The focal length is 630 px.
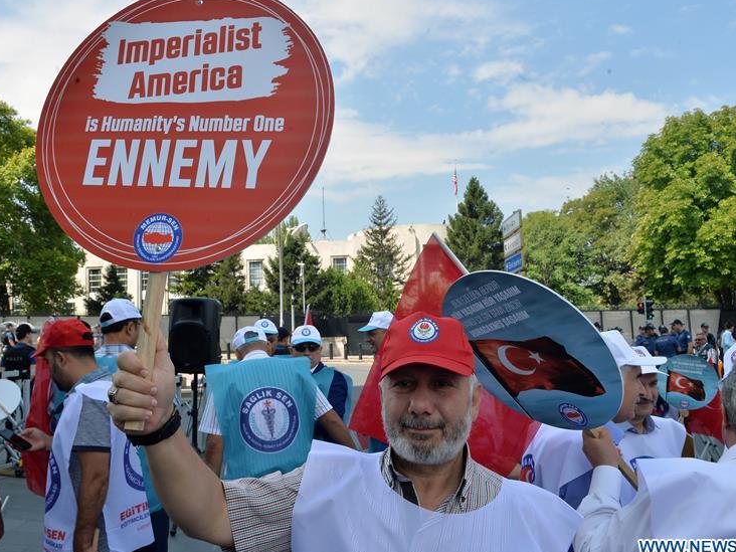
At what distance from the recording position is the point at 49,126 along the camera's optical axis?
1735 millimetres

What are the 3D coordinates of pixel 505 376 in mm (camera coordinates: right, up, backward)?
(543, -399, -2530)

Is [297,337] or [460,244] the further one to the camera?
[460,244]

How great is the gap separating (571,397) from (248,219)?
133 cm

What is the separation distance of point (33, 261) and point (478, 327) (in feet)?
115

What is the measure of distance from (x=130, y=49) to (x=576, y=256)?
61.2 meters

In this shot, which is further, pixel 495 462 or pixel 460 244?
pixel 460 244

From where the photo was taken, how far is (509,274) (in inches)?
88.7

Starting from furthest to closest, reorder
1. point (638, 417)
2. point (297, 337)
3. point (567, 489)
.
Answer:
point (297, 337) > point (638, 417) > point (567, 489)

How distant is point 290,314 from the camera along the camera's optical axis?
159 ft

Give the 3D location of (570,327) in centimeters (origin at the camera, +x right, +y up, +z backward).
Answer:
(67, -17, -212)

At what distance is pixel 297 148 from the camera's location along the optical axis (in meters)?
1.70

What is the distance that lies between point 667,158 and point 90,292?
53.1 meters

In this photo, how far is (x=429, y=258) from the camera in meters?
3.92

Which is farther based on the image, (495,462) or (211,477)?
(495,462)

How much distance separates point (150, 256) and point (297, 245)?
187 feet

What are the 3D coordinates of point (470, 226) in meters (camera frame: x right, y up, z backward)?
(10.18, 4.93, -63.56)

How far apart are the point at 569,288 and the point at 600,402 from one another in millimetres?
57338

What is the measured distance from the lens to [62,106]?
176 cm

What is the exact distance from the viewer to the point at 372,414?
13.7ft

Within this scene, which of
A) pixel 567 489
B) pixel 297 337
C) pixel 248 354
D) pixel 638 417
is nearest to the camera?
pixel 567 489

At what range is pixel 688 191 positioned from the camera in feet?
116

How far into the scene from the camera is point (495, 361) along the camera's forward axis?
2540 millimetres
